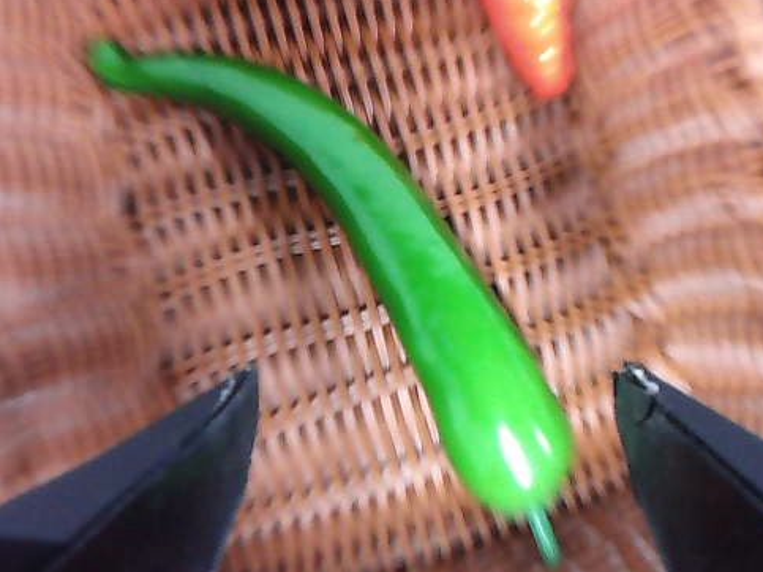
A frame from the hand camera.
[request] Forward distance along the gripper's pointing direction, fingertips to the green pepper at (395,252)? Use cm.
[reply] 5.3
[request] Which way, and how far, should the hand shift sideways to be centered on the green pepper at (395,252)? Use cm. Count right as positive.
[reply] -1.1
